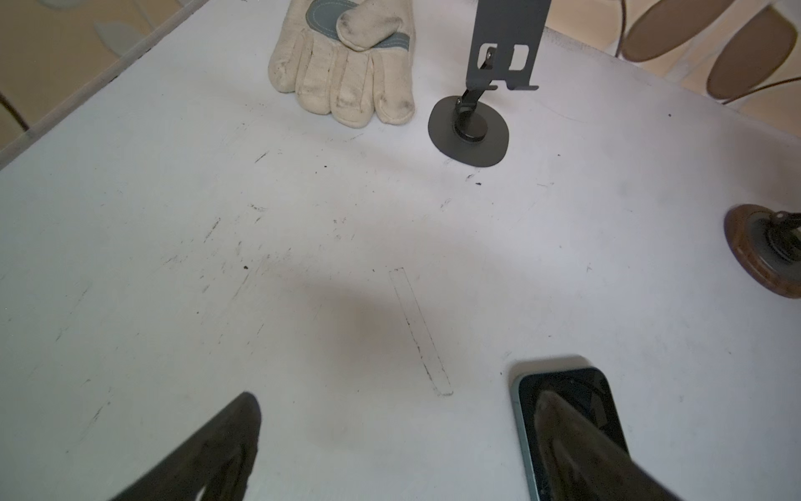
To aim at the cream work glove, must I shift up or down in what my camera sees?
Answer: up
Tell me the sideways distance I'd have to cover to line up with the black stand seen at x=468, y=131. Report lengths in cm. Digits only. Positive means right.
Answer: +6.8
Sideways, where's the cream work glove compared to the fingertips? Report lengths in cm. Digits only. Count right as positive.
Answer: -5.4
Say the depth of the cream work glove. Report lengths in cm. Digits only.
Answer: 27.2
